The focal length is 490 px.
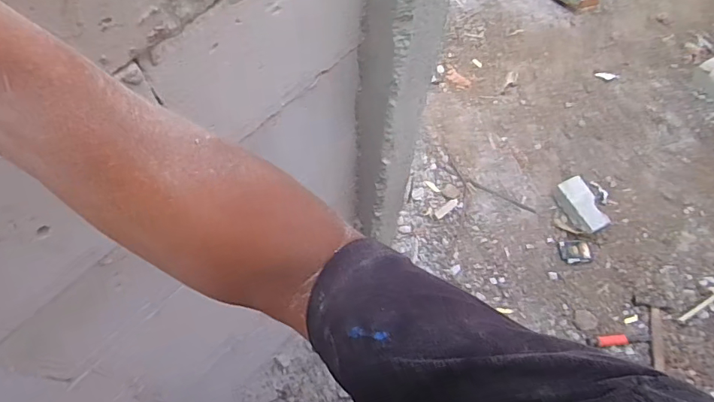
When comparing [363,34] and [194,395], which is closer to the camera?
[363,34]

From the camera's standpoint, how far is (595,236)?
61.38 inches

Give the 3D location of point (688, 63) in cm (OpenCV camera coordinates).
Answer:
(130.6, -54.1, 193.9)

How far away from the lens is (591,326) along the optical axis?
1.472m

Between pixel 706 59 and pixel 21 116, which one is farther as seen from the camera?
pixel 706 59

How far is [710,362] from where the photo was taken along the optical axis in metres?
1.395

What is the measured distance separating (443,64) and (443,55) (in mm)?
40

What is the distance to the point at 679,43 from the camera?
1988 mm

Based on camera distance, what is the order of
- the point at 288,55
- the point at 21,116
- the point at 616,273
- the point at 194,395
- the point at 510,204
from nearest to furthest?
the point at 21,116 → the point at 288,55 → the point at 194,395 → the point at 616,273 → the point at 510,204

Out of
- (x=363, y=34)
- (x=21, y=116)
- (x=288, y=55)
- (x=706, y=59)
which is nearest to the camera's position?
(x=21, y=116)

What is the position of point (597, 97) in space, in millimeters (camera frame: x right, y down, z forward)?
(891, -383, 1818)

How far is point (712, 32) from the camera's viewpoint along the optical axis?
2.100m

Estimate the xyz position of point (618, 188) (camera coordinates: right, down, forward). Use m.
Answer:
(0.874, -0.042, 1.637)

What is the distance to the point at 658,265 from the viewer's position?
153.2 cm

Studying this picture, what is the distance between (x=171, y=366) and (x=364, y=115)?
3.116ft

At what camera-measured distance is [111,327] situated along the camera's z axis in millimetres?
1291

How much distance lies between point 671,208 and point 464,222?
66.0 centimetres

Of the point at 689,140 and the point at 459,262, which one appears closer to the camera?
the point at 459,262

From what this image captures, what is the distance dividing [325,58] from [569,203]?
122.1 centimetres

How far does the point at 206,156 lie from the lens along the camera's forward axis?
0.795 feet

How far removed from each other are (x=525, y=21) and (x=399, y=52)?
61.41 inches

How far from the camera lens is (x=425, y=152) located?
66.34 inches

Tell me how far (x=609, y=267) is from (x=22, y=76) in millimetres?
1665
